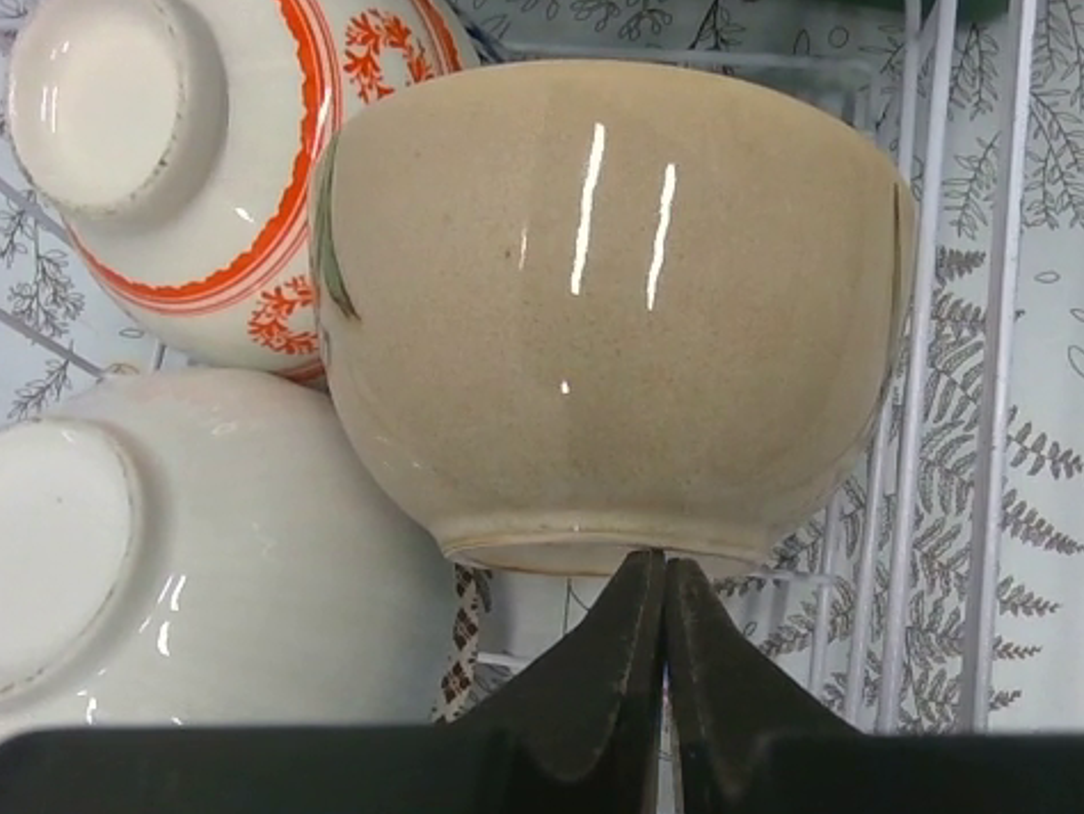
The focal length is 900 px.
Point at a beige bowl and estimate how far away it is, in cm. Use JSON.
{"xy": [616, 282], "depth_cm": 12.4}
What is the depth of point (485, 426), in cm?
13.2
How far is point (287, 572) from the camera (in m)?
0.18
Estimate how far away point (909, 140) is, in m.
0.25
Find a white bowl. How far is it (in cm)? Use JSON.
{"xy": [184, 552], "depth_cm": 16.9}
